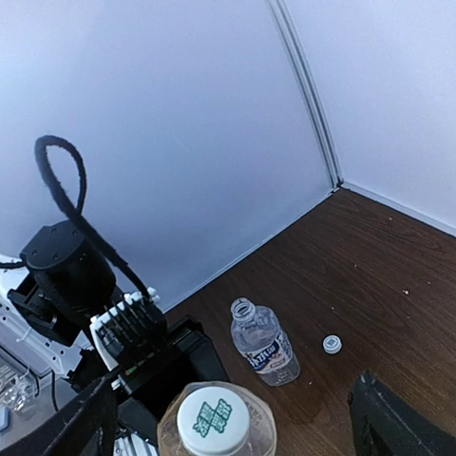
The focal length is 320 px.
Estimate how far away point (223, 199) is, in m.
0.76
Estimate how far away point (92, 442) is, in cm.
7.3
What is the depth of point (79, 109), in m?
0.55
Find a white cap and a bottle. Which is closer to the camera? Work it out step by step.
White cap: pixel (212, 415), depth: about 11.1 cm
Bottle: pixel (258, 336), depth: about 40.9 cm
Comparison: 11.1 < 40.9
Closer: white cap
